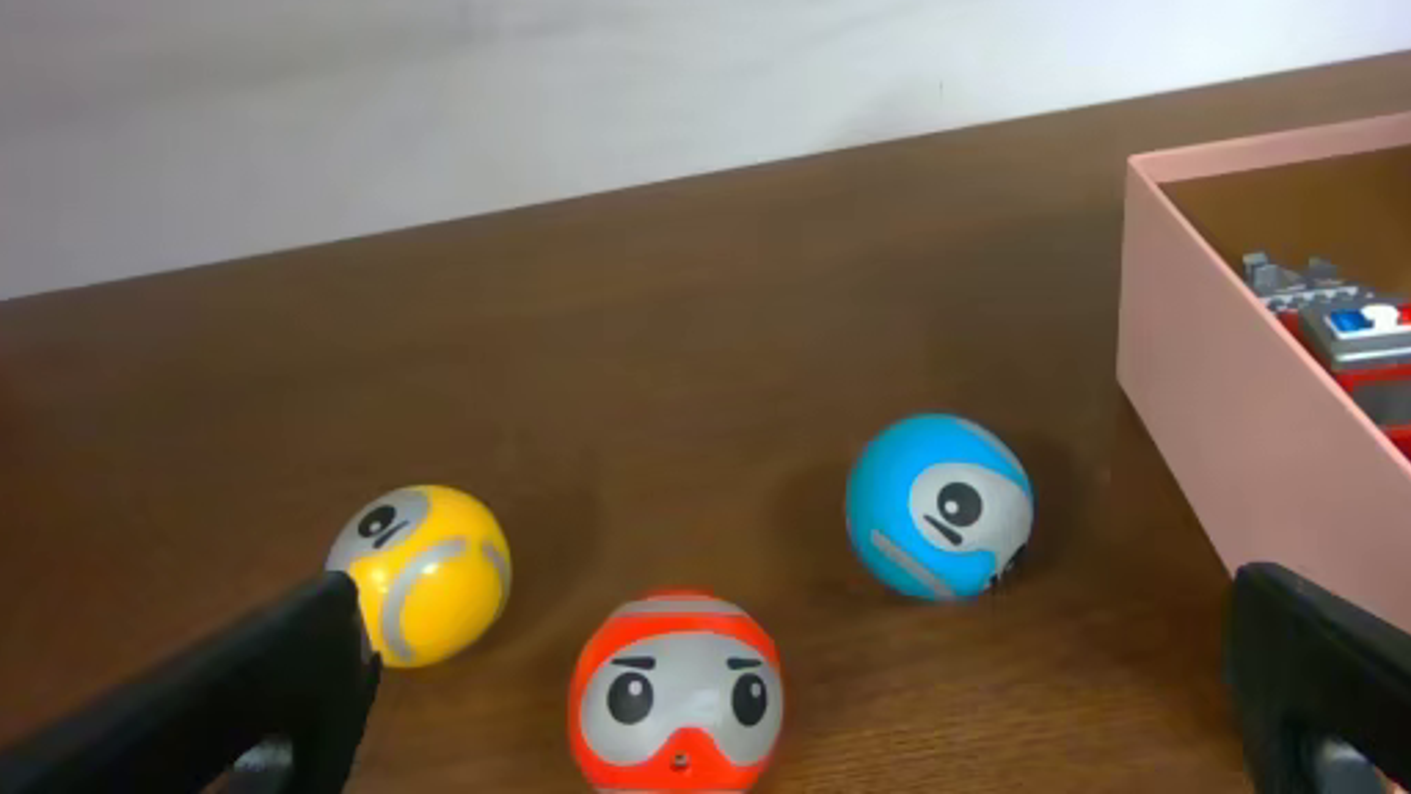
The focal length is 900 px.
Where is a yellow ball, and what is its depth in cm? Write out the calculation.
Position in the image: (420, 547)
Opposite edges: (383, 498), (470, 642)
Size in pixels = sqrt((470 - 383)**2 + (642 - 498)**2) = 168 px
Actual size ~ 5.4 cm
Distance = focal length * actual size / size in pixels = 900 * 5.4 / 168 = 28.9 cm
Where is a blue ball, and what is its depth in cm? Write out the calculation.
Position in the image: (941, 494)
Opposite edges: (871, 443), (1002, 573)
Size in pixels = sqrt((1002 - 871)**2 + (573 - 443)**2) = 185 px
Actual size ~ 5.5 cm
Distance = focal length * actual size / size in pixels = 900 * 5.5 / 185 = 26.8 cm
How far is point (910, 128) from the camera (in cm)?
61.2
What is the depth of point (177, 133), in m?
0.571
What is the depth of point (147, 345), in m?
0.530
